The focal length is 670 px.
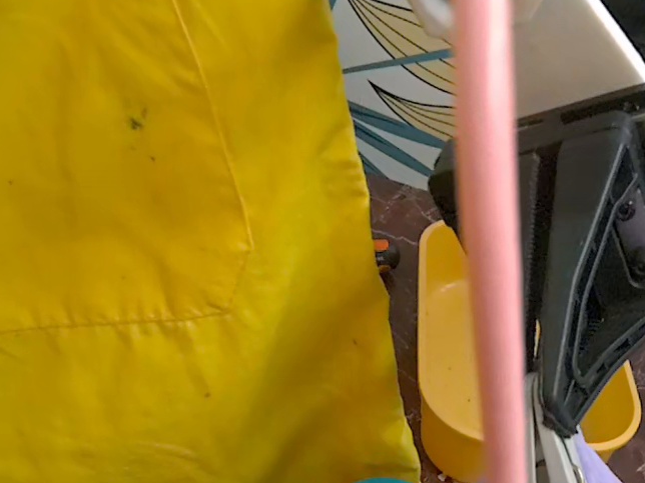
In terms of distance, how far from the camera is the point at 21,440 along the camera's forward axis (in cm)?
31.2

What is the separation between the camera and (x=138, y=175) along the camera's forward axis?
262 mm

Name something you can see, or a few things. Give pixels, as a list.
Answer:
- pink hanger [490,162]

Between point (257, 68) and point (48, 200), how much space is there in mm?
99

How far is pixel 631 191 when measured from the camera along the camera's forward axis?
0.596 feet

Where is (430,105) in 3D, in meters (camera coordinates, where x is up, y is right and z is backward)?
(0.140, 0.124, -0.767)

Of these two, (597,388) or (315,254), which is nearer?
(597,388)

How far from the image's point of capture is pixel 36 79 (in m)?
0.260

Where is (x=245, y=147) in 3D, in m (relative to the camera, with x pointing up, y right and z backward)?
(0.027, -0.021, -0.242)

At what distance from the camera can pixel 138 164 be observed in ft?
0.854

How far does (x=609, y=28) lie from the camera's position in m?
0.184

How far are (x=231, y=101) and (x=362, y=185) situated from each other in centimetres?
5.0

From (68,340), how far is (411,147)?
22.01 inches

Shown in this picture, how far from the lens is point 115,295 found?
284mm

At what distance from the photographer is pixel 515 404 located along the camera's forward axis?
0.061 meters

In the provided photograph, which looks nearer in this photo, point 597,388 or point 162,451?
point 597,388

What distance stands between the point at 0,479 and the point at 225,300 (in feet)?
0.424
